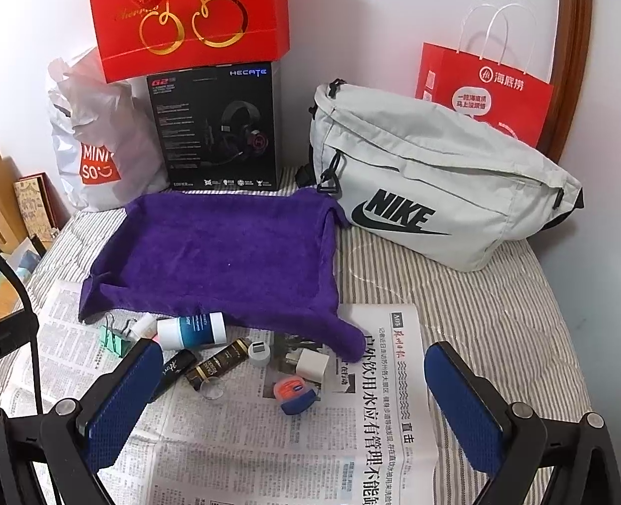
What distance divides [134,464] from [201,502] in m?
0.080

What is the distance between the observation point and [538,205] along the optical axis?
0.330 meters

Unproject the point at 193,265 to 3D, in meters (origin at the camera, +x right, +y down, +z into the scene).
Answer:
(-0.164, 0.018, 0.407)

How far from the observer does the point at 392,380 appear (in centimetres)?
30.1

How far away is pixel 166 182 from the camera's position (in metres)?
0.539

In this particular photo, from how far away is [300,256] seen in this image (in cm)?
42.5

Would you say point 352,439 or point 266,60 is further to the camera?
point 266,60

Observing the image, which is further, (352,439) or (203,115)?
(203,115)

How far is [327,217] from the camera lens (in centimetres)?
43.7

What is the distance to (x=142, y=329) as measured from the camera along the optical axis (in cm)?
31.0

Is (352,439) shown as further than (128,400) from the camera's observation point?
Yes

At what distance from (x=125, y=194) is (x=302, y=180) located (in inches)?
13.11

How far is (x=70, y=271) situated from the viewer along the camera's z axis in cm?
39.6

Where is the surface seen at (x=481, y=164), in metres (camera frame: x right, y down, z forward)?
(0.216, -0.110, 0.331)

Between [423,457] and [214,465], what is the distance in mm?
200

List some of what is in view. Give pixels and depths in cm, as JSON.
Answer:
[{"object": "white plug", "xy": [311, 366], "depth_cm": 29.1}, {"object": "green clip", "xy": [114, 339], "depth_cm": 30.4}, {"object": "white bottle", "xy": [191, 330], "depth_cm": 30.0}, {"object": "newspaper", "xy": [268, 474], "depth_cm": 22.6}]

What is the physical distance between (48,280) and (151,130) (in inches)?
12.71

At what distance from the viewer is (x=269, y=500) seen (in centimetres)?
20.9
